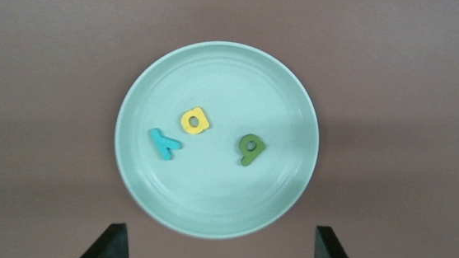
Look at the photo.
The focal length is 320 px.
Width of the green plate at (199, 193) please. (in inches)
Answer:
7.8 in
